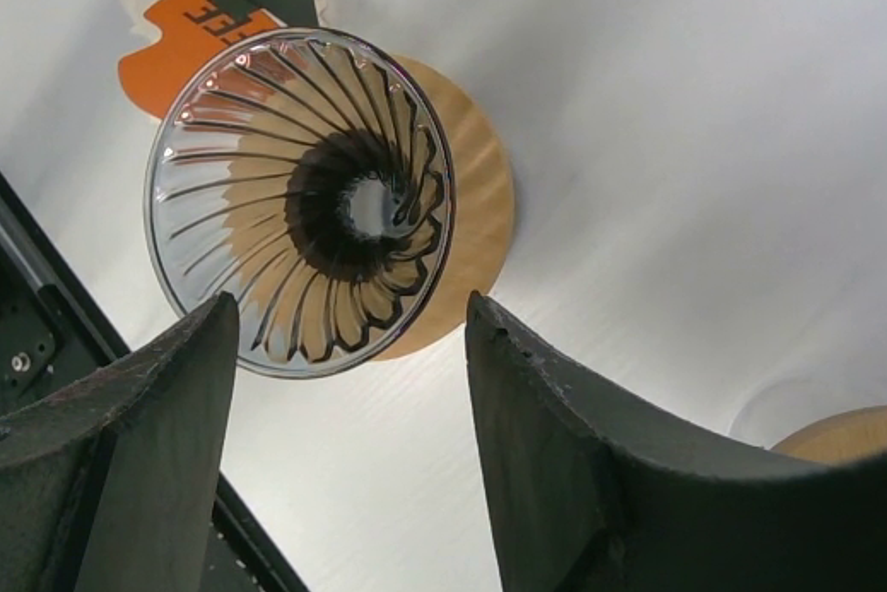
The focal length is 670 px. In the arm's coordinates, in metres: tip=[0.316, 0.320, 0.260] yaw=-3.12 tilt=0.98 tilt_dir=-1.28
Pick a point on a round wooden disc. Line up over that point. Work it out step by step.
Round wooden disc: pixel (481, 230)
Going straight down, the gripper lands at: (424, 296)
Gap right in the image ≈ 0.008 m
Gap up in the image ≈ 0.022 m
Image right, in the arm's axes = (cos(yaw), sin(yaw)) = (cos(-3.12), sin(-3.12)) = (-1.000, -0.022)
Image up, in the arm's axes = (-sin(yaw), cos(yaw)) = (0.022, -1.000)
Move = gap right * image right + gap up * image up = 0.008 * (-1.000, -0.022) + 0.022 * (0.022, -1.000) = (-0.008, -0.022) m
Target = tip + move = (0.316, 0.320) + (-0.008, -0.022) = (0.308, 0.298) m
Distance to move = sqrt((-0.008)^2 + (-0.022)^2) = 0.023 m
Lined up to begin with (within 0.02 m)? 0.023 >= 0.02, so no
